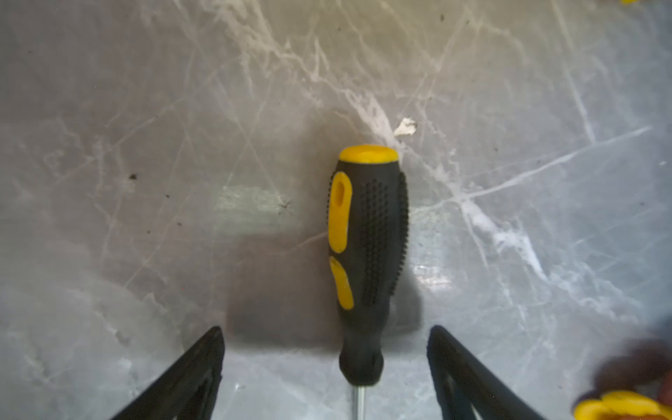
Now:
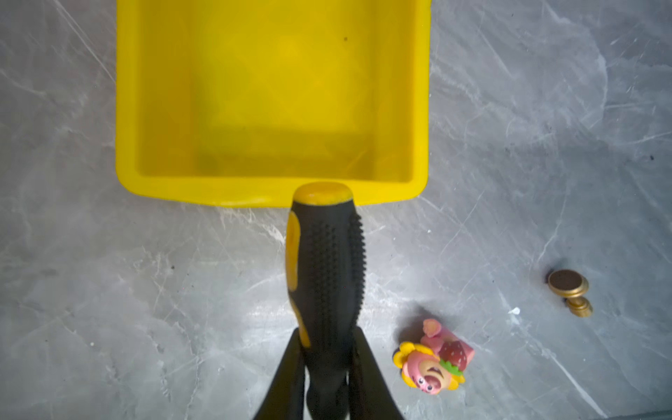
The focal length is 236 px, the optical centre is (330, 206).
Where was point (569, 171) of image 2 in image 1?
out of view
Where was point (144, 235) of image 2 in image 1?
[58, 88]
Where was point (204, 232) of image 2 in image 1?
[201, 97]
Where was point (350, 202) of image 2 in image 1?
moved
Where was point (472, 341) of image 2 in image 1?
out of view
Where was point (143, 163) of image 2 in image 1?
out of view
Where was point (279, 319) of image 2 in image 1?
hidden
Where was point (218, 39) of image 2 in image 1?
out of view
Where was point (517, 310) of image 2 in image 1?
out of view
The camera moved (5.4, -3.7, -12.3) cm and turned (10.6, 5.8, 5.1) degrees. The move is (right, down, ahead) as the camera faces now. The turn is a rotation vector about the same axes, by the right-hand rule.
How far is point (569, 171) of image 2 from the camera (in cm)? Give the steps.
Same point in image 1: out of view, so can't triangulate
Estimated depth ~ 25.6 cm
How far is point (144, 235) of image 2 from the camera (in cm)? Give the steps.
Same point in image 1: (58, 88)
Lens distortion: small, but non-square pixels can throw off triangulation
Estimated depth ~ 19.8 cm
